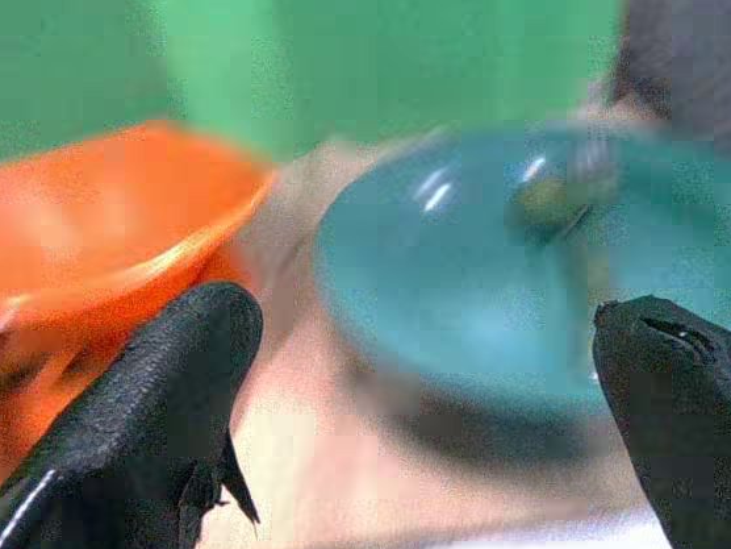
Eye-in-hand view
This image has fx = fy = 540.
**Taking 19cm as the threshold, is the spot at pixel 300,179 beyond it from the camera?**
Yep.

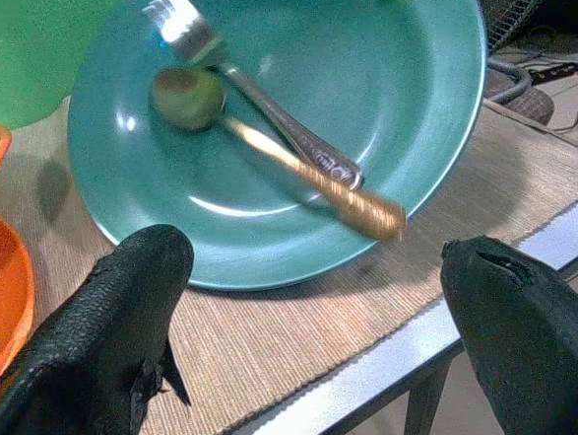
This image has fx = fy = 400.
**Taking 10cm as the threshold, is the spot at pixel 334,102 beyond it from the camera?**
Yep.

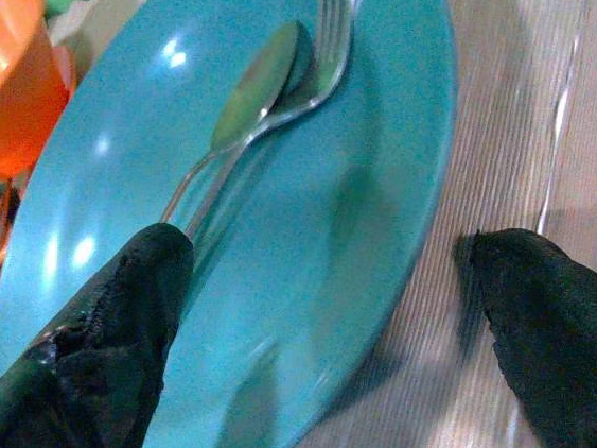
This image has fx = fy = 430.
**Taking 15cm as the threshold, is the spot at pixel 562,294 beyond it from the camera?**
Nope.

